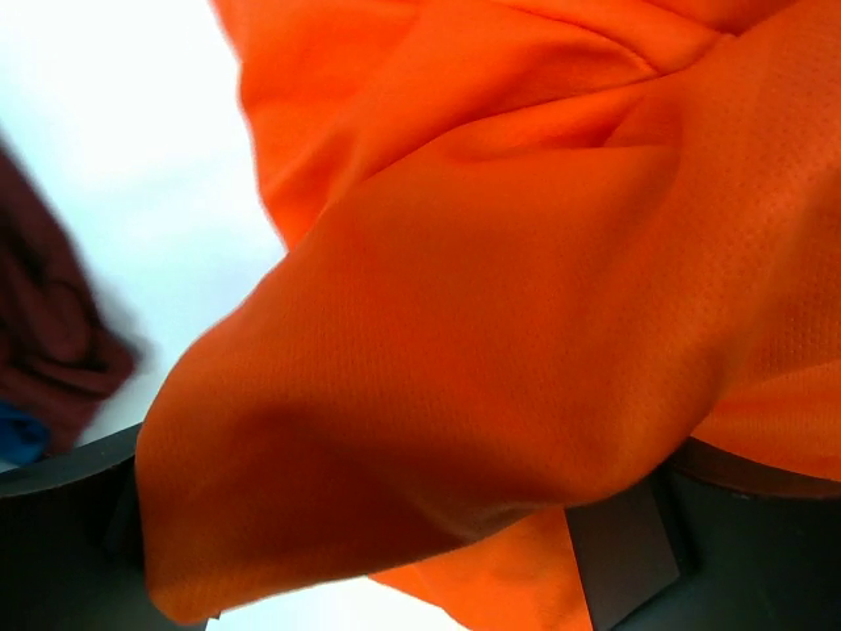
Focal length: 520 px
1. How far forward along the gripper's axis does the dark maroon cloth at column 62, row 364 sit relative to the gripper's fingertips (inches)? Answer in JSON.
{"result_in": 1.0}
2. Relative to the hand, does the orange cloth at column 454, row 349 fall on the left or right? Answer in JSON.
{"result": "right"}
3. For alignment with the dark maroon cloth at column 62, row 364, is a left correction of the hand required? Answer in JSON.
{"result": true}
